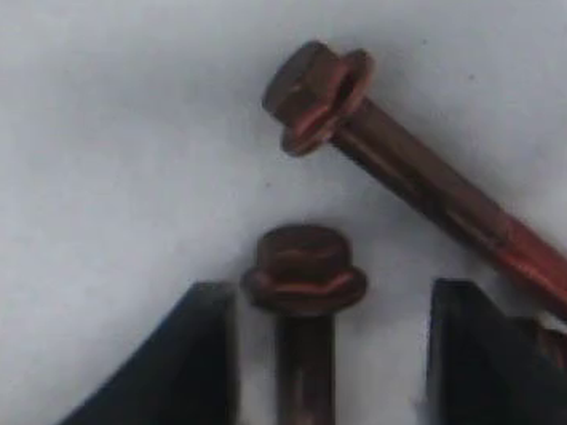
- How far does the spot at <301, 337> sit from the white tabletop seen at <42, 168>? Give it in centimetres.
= 5
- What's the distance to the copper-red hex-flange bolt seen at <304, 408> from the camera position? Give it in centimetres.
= 15
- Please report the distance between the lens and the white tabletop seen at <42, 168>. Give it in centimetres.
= 14
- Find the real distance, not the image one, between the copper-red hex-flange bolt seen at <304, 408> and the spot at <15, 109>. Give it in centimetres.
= 7
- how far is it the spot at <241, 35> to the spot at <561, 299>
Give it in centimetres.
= 8
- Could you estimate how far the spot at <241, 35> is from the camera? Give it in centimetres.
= 14
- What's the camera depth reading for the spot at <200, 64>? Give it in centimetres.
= 14
